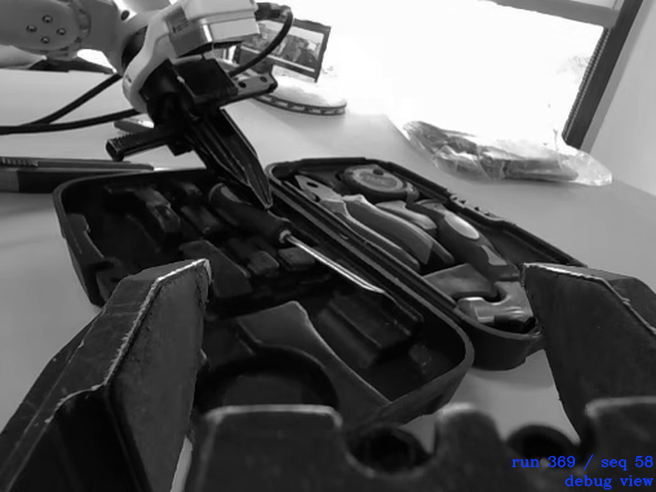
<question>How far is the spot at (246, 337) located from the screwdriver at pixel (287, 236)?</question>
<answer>3.5 in</answer>
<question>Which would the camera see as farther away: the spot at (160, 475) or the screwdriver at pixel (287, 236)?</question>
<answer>the screwdriver at pixel (287, 236)</answer>
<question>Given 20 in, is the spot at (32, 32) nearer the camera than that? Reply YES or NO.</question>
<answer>YES</answer>
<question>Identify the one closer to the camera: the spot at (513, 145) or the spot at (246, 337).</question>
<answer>the spot at (246, 337)</answer>
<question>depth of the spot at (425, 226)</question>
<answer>14.2 in</answer>
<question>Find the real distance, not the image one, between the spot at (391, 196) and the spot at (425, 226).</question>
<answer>2.2 in</answer>
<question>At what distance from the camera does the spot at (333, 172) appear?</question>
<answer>17.2 in</answer>
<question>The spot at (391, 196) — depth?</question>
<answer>16.0 in</answer>
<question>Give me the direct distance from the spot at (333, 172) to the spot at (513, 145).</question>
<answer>11.8 in</answer>
